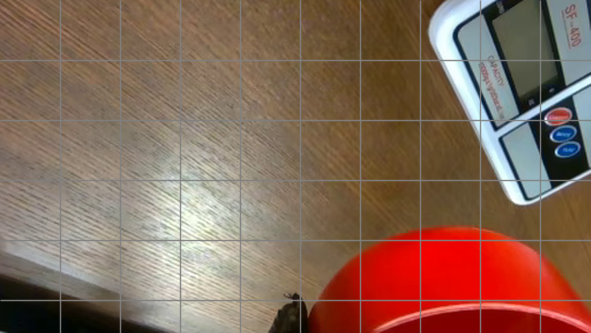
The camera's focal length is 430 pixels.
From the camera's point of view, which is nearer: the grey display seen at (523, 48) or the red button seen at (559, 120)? grey display
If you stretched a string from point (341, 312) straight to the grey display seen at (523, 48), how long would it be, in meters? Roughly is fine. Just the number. 0.16
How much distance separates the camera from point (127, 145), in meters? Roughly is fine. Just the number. 0.18
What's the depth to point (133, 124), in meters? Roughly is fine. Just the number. 0.18
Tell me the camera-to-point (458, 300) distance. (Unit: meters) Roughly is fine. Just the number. 0.07
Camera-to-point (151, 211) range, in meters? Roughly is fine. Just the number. 0.21
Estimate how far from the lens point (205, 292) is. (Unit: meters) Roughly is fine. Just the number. 0.25
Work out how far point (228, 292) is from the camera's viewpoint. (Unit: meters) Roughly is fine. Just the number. 0.25
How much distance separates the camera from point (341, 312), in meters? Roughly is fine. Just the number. 0.08
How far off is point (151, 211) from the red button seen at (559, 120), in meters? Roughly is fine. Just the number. 0.21
